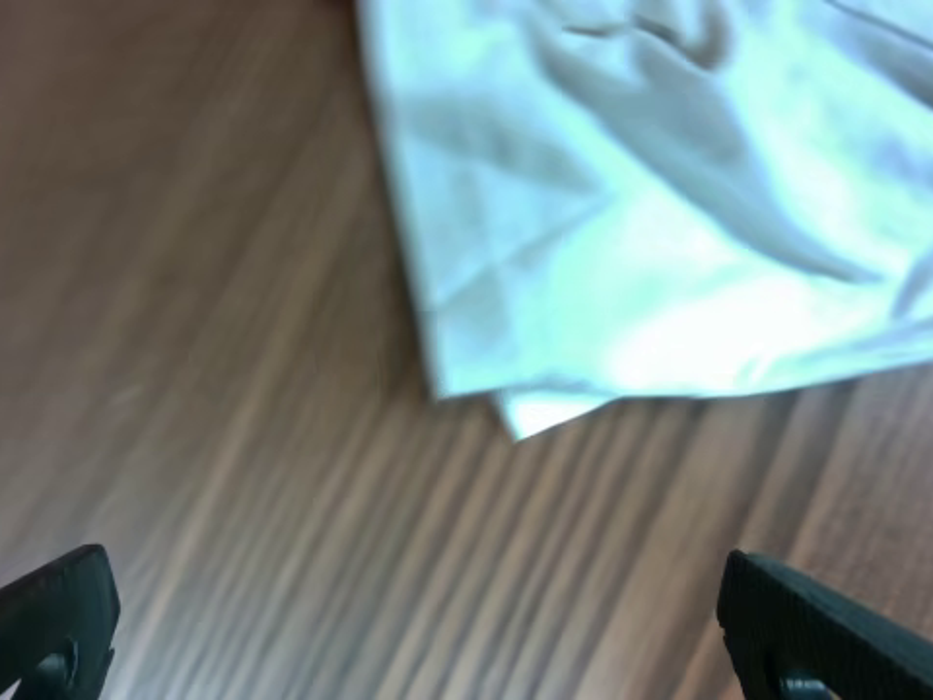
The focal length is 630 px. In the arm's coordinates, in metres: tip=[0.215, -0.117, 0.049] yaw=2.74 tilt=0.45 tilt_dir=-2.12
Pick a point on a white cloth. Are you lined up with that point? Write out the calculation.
White cloth: pixel (724, 191)
Where the gripper would land: (415, 493)
Offset right in the picture ≈ 0.073 m
Offset up in the picture ≈ 0.072 m
Picture right, in the arm's axes = (cos(yaw), sin(yaw)) = (cos(2.74), sin(2.74)) = (-0.920, 0.391)
Picture up, in the arm's axes = (-sin(yaw), cos(yaw)) = (-0.391, -0.920)
Move = offset right × picture right + offset up × picture up = 0.073 × (-0.920, 0.391) + 0.072 × (-0.391, -0.920) = (-0.095, -0.038) m
Target = tip + move = (0.215, -0.117) + (-0.095, -0.038) = (0.120, -0.155) m
Length of the move = √((-0.095)² + (-0.038)²) = 0.102 m
Lined up (within 0.02 m)? 0.102 ≥ 0.02, so no
